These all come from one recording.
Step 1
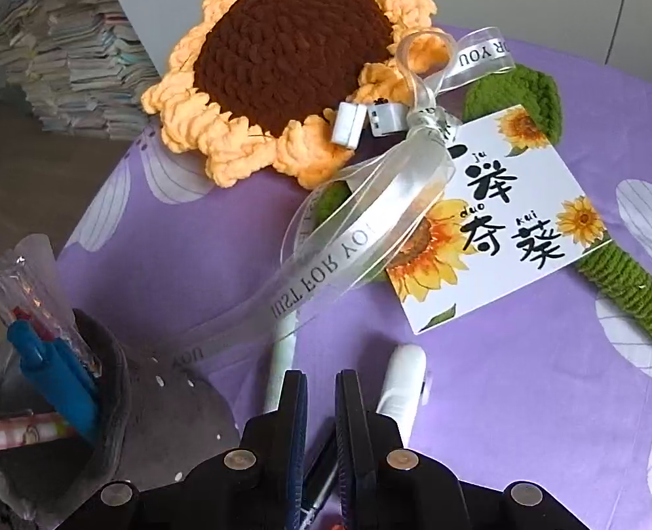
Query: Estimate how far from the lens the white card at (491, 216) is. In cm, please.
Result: roughly 17.7 cm
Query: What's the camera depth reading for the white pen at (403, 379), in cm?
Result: roughly 15.5 cm
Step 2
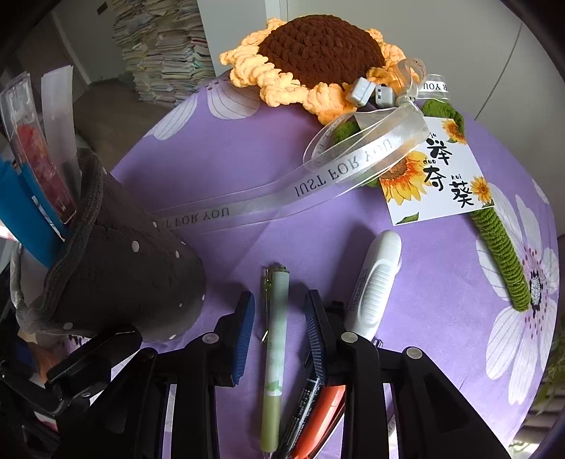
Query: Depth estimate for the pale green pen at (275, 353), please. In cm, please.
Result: roughly 11.1 cm
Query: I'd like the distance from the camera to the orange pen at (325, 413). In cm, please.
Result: roughly 9.2 cm
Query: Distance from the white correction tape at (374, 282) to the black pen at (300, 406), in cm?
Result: roughly 8.3 cm
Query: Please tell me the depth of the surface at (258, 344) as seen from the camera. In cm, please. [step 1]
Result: roughly 19.8 cm
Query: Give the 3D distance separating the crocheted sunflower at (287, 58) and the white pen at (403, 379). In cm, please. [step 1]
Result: roughly 17.5 cm
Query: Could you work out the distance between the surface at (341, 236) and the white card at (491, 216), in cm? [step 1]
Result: roughly 7.4 cm
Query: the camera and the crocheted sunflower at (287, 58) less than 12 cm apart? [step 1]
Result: no
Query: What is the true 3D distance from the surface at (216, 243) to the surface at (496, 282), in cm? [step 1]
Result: roughly 15.6 cm
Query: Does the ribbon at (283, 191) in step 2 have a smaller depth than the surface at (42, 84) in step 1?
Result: yes
